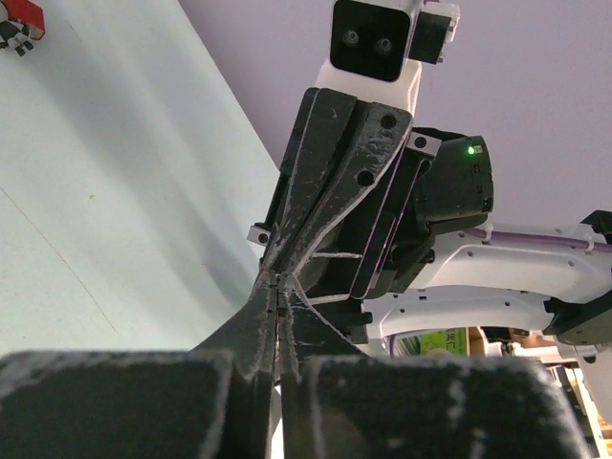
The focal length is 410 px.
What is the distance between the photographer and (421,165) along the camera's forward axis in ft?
0.77

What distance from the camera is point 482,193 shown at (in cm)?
27.5

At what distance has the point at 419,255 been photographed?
0.32 metres

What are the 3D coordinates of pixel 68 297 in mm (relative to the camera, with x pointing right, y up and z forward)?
(-211, -61, 352)

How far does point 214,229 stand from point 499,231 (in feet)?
1.11

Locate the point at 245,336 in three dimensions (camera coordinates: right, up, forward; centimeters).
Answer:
(-1.3, -2.2, 8.6)

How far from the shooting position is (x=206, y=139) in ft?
1.93

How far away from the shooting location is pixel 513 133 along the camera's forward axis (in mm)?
652

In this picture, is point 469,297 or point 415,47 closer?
point 415,47

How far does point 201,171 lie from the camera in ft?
1.83

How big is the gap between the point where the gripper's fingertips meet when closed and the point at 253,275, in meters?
0.44

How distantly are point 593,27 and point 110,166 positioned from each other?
25.24 inches

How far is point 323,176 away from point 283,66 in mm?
568

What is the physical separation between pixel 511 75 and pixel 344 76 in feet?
1.65

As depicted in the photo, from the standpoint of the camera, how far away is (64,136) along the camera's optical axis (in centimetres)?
40.0

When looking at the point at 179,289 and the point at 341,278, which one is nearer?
the point at 341,278

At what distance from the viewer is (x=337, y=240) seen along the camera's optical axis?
0.21 meters

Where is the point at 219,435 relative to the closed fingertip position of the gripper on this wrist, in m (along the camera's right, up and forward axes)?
(0.003, 0.002, -0.116)

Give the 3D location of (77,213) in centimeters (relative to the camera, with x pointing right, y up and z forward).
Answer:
(-22.1, 1.5, 38.5)

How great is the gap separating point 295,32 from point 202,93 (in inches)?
7.45

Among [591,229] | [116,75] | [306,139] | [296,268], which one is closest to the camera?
[296,268]

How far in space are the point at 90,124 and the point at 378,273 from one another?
0.36 meters

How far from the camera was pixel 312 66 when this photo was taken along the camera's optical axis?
2.255 feet

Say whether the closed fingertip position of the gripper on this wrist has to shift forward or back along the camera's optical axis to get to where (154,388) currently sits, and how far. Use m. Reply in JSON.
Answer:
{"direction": "back", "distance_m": 0.117}

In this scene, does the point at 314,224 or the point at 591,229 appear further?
the point at 591,229

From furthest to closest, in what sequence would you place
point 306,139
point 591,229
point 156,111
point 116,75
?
point 156,111
point 116,75
point 591,229
point 306,139

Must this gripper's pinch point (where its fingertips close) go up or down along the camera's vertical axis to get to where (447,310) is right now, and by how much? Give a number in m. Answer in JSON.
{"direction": "down", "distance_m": 0.068}
